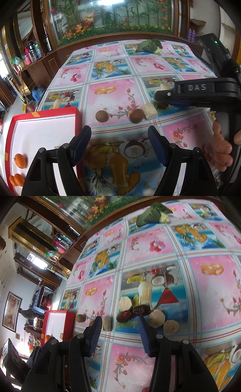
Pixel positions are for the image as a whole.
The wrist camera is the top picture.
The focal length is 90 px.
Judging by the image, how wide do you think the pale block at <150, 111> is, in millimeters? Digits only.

22

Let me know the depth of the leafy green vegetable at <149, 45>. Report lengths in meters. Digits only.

0.352

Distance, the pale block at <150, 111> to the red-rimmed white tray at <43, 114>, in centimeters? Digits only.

22.5

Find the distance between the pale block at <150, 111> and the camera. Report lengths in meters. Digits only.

0.153

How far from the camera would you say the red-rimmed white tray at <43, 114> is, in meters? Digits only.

0.158

